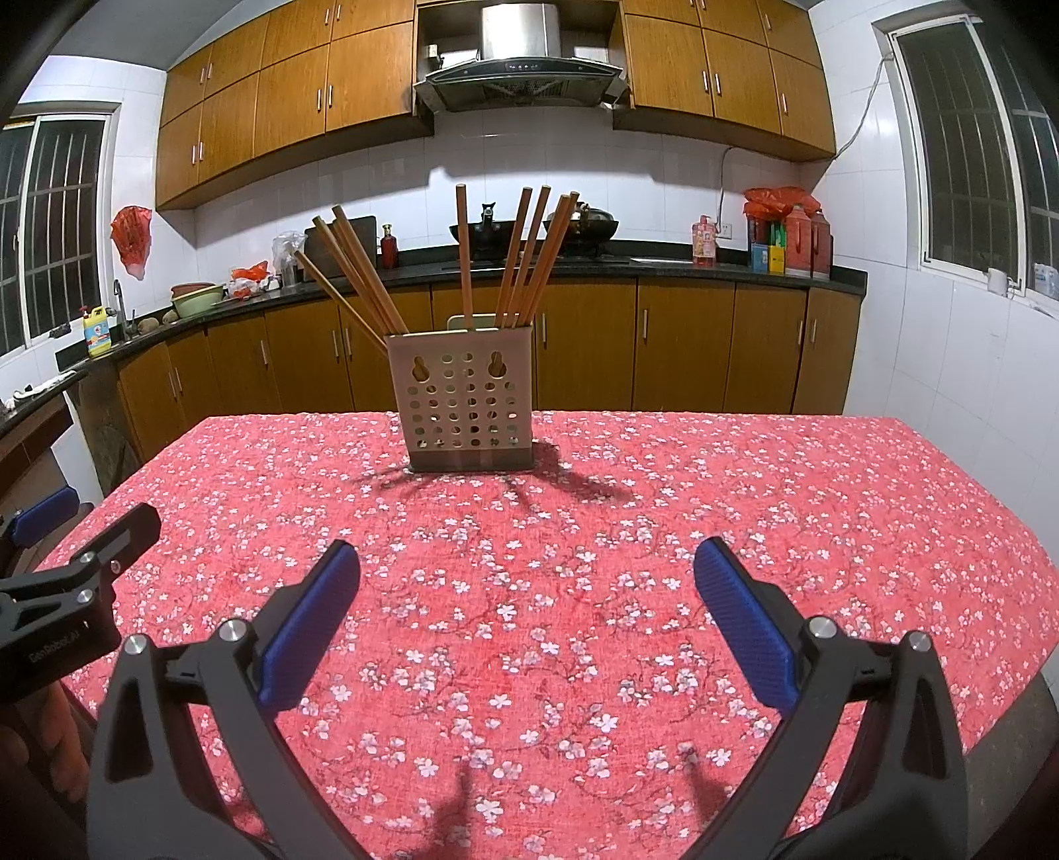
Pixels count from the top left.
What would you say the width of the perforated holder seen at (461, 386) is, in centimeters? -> 12.8 cm
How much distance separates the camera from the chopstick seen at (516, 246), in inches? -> 11.4 in
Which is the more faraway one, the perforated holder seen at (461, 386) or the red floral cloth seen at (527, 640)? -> the perforated holder
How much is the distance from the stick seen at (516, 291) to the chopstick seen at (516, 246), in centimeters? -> 4.2 cm
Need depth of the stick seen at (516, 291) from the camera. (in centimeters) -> 32.1 cm
